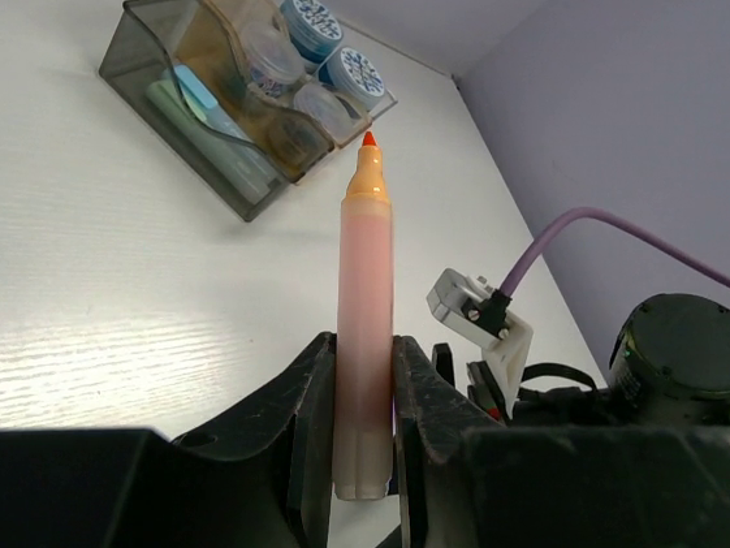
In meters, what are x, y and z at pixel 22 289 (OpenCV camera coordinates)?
(-0.182, 0.008, 0.276)

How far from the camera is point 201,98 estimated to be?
41.4cm

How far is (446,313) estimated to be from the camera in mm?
263

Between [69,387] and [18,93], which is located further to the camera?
[18,93]

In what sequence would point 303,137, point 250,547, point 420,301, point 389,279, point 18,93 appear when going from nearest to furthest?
point 250,547
point 389,279
point 18,93
point 303,137
point 420,301

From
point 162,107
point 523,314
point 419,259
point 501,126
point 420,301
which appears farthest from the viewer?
point 501,126

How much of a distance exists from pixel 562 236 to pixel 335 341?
0.783 metres

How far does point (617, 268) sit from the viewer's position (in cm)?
78.0

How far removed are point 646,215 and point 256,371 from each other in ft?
2.167

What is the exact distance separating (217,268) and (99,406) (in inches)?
4.97

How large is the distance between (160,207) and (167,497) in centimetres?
34.6

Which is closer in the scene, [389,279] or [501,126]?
[389,279]

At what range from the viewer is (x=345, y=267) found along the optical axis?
0.441 feet

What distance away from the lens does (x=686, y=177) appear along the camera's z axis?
71.4 cm

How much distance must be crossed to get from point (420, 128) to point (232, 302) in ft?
1.504

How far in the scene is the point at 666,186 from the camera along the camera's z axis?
733 mm

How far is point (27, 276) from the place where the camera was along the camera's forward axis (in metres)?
0.281

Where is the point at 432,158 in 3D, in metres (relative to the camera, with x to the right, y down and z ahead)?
(0.093, -0.158, 0.699)

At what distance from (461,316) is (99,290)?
8.27 inches

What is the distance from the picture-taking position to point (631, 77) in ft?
2.514

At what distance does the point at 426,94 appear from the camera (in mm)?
796

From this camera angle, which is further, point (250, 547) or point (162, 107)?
point (162, 107)

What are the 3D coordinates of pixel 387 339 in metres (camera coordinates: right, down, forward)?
(0.006, 0.017, 0.131)
